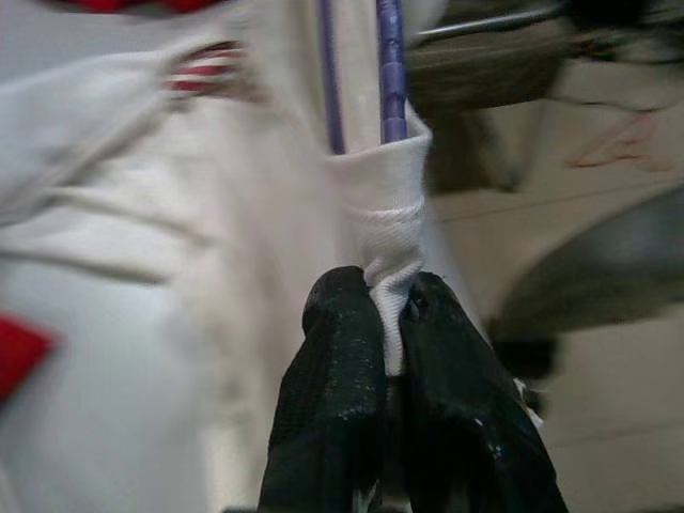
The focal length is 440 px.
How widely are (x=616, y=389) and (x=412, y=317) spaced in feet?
3.361

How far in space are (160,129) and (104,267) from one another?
0.327ft

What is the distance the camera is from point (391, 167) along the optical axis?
6.9 cm

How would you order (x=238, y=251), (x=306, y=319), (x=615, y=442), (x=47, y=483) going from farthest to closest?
(x=615, y=442)
(x=238, y=251)
(x=47, y=483)
(x=306, y=319)

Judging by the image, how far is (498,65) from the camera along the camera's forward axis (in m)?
0.882

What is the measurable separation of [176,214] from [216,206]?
2.2 centimetres

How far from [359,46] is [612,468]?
3.275 ft

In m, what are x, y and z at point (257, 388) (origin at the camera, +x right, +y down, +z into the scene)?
(-0.035, 0.051, 0.174)

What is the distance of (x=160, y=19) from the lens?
35.3 centimetres

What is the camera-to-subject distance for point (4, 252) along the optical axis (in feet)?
0.743

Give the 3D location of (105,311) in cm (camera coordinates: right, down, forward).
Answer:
(-11.1, 2.3, 20.0)

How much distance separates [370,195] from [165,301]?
0.157 metres

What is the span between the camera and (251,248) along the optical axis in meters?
0.208

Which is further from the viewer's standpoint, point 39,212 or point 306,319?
point 39,212

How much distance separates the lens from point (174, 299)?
0.200 m

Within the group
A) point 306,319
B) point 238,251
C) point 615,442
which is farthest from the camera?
point 615,442

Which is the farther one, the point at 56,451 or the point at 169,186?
the point at 169,186

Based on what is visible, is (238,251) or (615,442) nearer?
(238,251)

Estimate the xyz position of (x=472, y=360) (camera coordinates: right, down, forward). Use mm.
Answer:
(19, 14, 63)

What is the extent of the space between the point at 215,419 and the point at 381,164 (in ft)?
0.450

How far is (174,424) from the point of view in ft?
0.553

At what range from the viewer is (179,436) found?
0.544 ft

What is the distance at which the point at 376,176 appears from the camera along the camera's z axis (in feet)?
0.233
